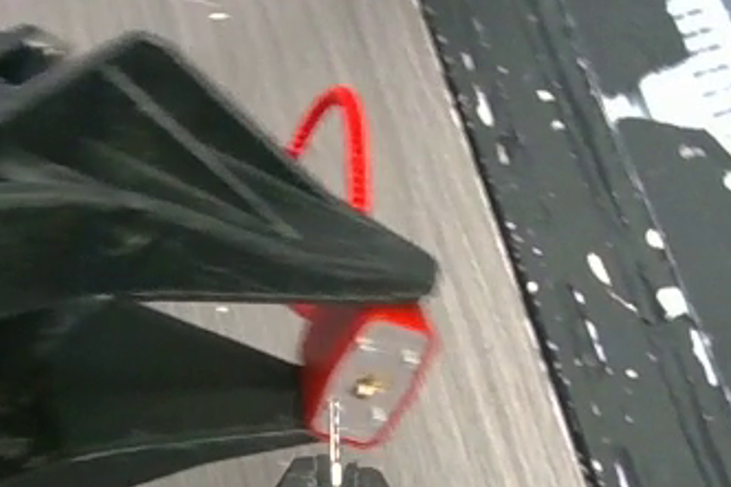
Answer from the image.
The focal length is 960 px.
1. i wonder if the red padlock at (371, 344) is wider than 0.04 m
Format: JSON
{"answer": false}
2. Give me the depth of the red padlock at (371, 344). [metres] Format: JSON
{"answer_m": 0.195}
